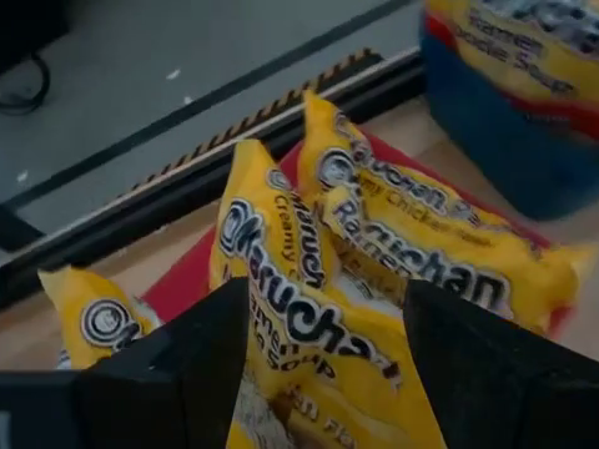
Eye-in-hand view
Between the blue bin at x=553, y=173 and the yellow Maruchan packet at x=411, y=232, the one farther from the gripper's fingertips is the blue bin.
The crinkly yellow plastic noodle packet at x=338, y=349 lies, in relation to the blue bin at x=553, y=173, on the left side of it in the image.
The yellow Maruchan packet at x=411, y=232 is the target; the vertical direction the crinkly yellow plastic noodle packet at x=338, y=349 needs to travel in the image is up.
